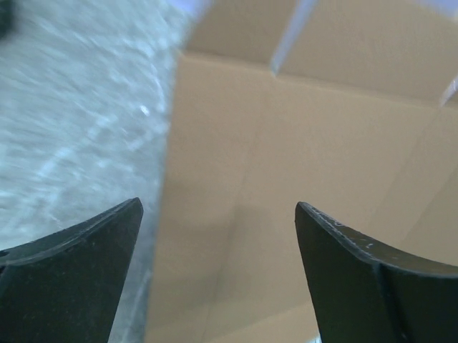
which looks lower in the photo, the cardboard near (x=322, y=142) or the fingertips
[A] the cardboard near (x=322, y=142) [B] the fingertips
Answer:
B
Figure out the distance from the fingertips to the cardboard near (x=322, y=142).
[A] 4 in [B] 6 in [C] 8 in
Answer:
A
